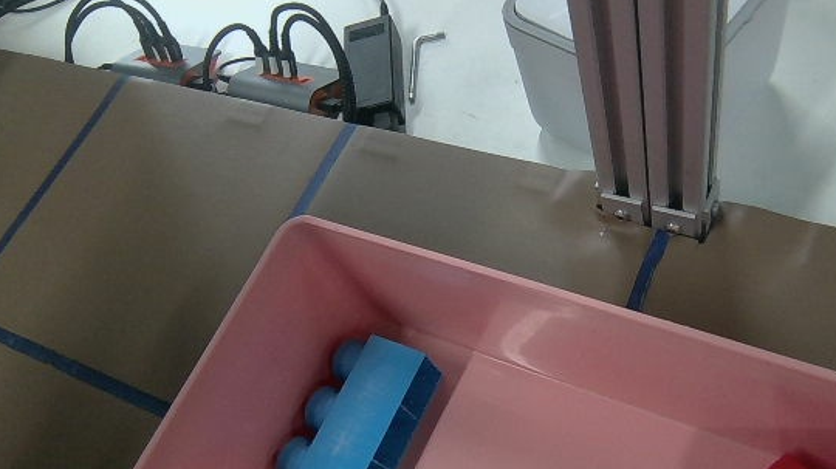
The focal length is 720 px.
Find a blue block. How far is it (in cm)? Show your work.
Position in the image: (366, 420)
Opposite edges: (310, 399), (406, 446)
Size in pixels = sqrt((406 - 310)^2 + (446 - 399)^2) = 107 px
Physical size: about 6.0 cm
Depth = focal length * physical size / size in pixels = 720 * 6.0 / 107 = 40.4 cm
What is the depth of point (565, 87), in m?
0.502
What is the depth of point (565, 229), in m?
0.446
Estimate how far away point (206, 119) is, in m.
0.571
